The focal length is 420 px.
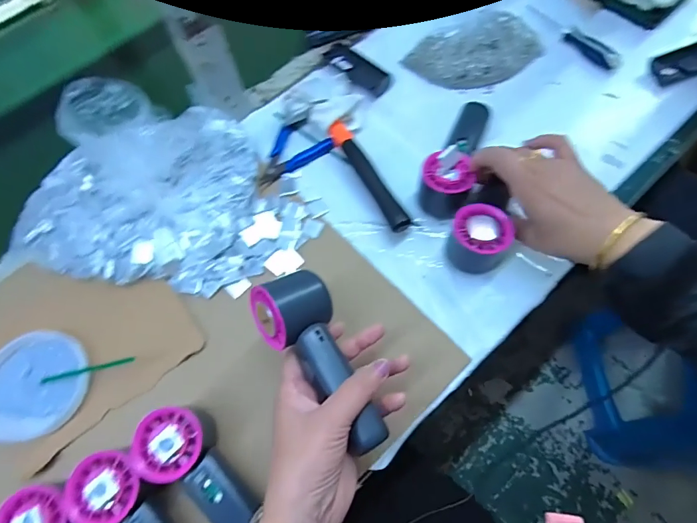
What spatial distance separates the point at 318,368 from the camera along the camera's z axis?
1.083ft

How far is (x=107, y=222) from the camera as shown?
0.456 metres

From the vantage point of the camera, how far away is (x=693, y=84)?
0.533 meters

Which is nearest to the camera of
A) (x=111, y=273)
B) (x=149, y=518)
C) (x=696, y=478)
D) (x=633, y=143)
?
(x=149, y=518)

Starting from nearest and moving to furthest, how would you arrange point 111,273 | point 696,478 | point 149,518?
1. point 149,518
2. point 111,273
3. point 696,478

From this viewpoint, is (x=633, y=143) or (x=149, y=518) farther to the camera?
(x=633, y=143)

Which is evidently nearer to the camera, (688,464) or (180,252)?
(180,252)

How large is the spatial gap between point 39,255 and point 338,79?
0.414 meters

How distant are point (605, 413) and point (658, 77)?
721mm

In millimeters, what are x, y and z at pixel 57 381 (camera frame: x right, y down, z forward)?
(-292, 121, 417)

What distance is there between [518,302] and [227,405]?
0.314 meters

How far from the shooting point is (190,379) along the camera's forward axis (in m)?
0.418

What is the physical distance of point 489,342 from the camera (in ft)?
1.360

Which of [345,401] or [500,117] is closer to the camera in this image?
[345,401]

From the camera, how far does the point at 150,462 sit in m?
0.342

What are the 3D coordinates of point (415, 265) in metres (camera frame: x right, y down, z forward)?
(0.073, 0.005, 0.449)

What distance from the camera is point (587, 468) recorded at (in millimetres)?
1003

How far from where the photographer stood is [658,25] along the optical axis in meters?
0.573

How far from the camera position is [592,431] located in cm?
102.9

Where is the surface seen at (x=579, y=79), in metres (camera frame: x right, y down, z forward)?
(0.307, -0.242, 0.554)

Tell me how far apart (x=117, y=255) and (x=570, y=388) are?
3.566ft

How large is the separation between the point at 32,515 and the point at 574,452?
1091mm

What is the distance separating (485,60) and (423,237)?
0.879 feet
